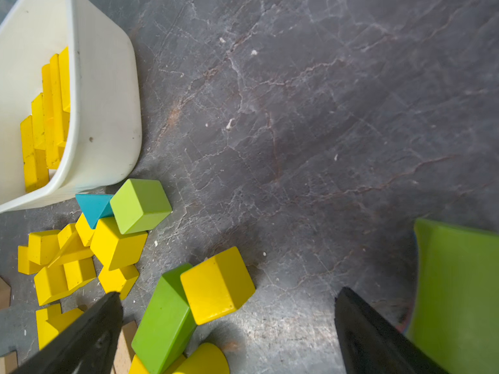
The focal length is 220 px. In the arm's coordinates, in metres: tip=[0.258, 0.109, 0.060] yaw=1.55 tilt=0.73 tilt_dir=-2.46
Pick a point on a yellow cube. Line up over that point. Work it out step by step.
Yellow cube: pixel (217, 284)
Where the gripper would land: (267, 275)
Gap right in the picture ~ -0.019 m
Gap up in the picture ~ 0.001 m
Picture right, in the arm's axes = (cos(yaw), sin(yaw)) = (cos(1.55), sin(1.55)) = (0.021, 1.000)
Picture up, in the arm's axes = (-sin(yaw), cos(yaw)) = (-1.000, 0.021)
Move = gap right * picture right + gap up * picture up = -0.019 * (0.021, 1.000) + 0.001 * (-1.000, 0.021) = (-0.001, -0.019) m
Target = tip + move = (0.258, 0.109) + (-0.001, -0.019) = (0.257, 0.090) m
Length of the move = sqrt((-0.001)**2 + (-0.019)**2) = 0.019 m
Lined up already (within 0.02 m)? 0.019 < 0.02, so yes
